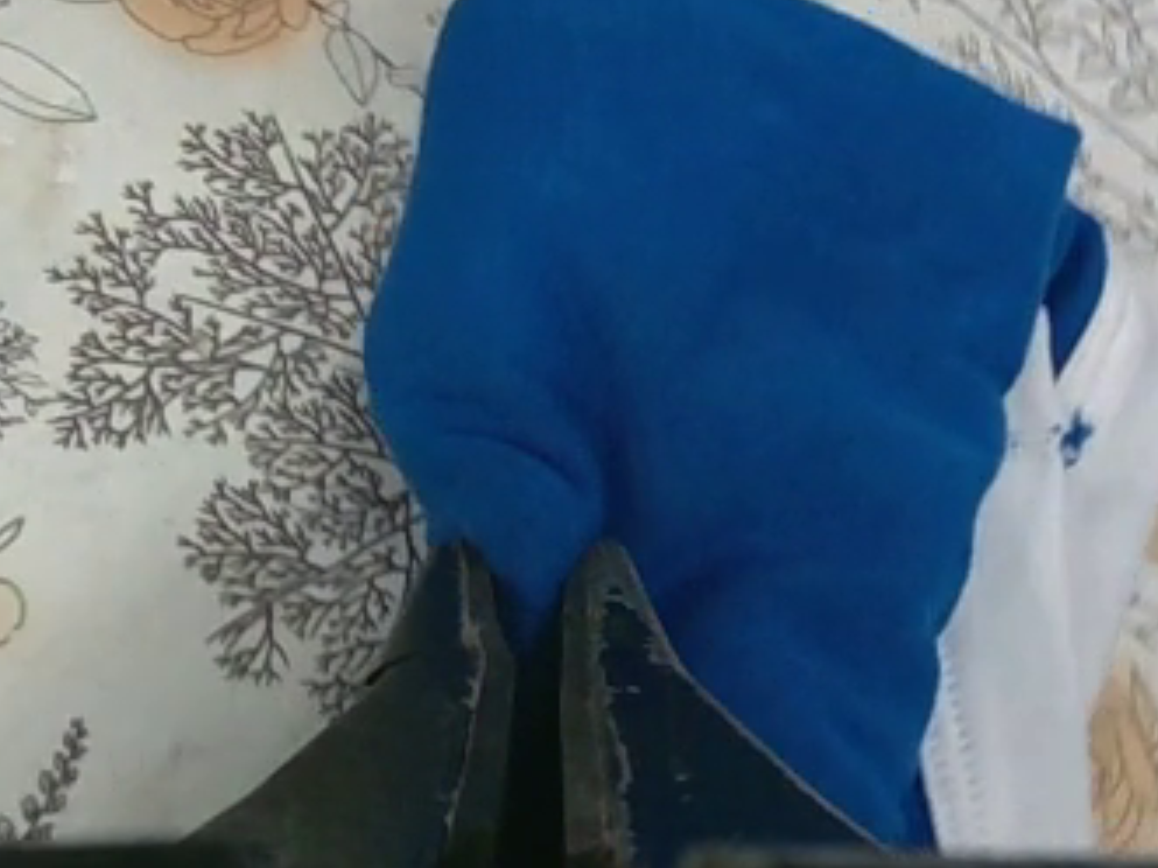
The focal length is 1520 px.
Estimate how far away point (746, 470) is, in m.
0.147
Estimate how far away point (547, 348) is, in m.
0.147
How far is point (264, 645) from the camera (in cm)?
16.6
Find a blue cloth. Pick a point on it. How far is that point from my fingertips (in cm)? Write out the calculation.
Where the fingertips would meet: at (538, 582), depth ≈ 14.9 cm
Blue cloth: at (743, 236), depth ≈ 15.3 cm
Ahead = object depth − fingertip depth = 15.3 − 14.9 = 0.4 cm
Right of the fingertips ≈ 2.1 cm
Down from the fingertips ≈ -3.4 cm
Distance = √(ahead² + right² + down²) = √(0.4² + 2.1² + (-3.4)²) = 4.0 cm
